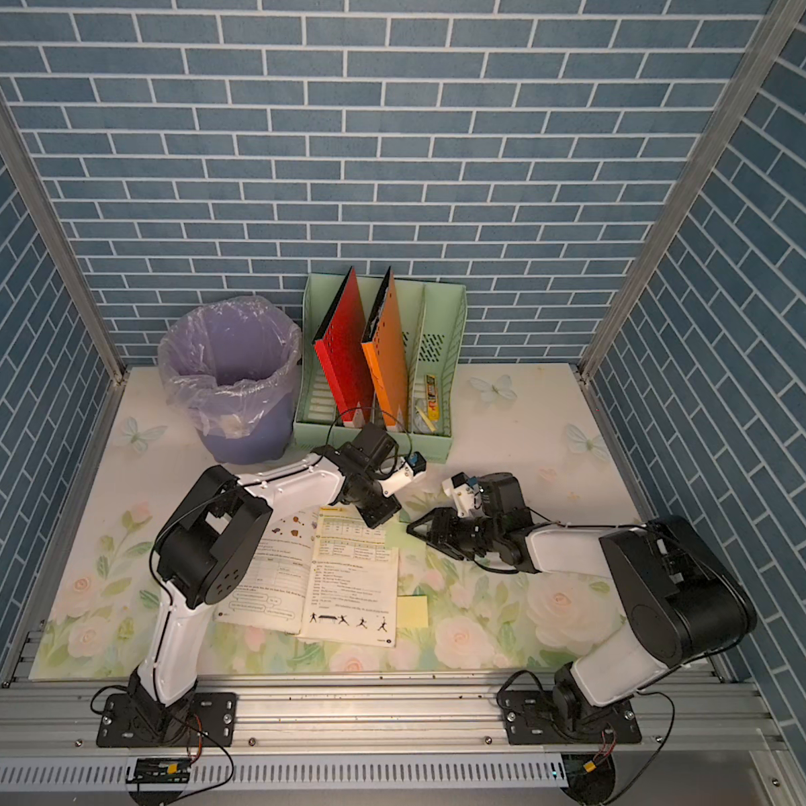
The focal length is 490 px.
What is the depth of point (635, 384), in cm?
109.5
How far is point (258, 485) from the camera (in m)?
0.57
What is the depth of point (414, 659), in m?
0.81
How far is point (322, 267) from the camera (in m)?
1.05
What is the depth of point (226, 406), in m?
0.83
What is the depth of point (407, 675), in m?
0.82
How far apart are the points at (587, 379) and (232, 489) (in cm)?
106.3
